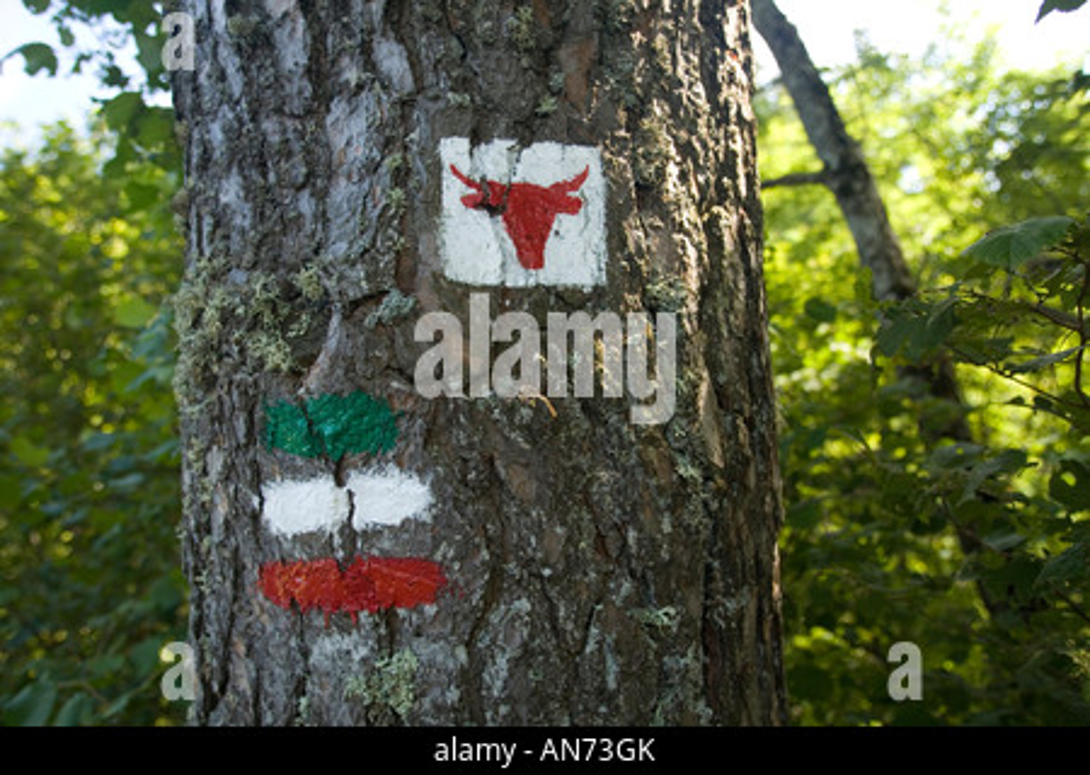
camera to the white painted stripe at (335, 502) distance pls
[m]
0.721 m
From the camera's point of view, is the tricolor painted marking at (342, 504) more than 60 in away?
No
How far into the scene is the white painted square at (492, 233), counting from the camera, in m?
0.728 m
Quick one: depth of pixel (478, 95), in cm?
73.6 cm
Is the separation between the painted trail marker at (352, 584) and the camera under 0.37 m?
No
